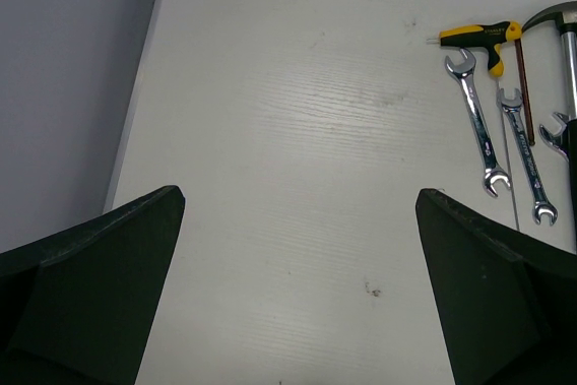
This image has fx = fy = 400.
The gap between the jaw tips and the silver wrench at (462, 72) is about 31 cm.
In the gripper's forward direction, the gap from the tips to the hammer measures 26 cm.
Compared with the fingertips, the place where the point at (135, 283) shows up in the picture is lower.
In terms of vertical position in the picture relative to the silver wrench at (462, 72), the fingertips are further down.
